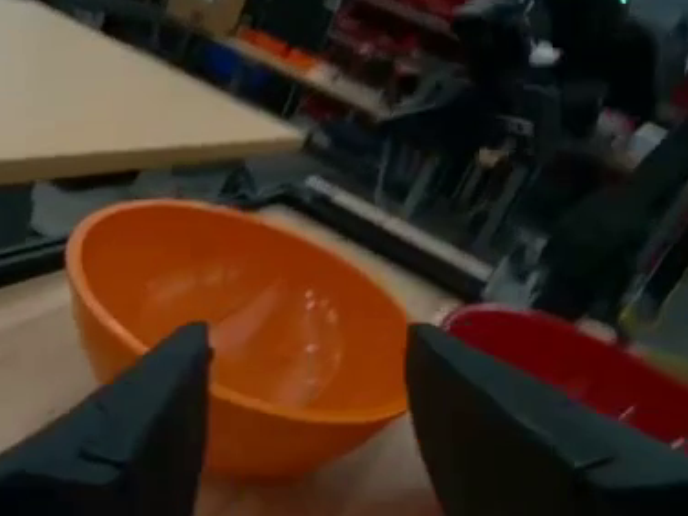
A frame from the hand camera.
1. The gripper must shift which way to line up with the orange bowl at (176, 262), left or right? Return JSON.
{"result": "left"}
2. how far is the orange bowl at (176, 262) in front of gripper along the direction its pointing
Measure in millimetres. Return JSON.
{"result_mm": 290}
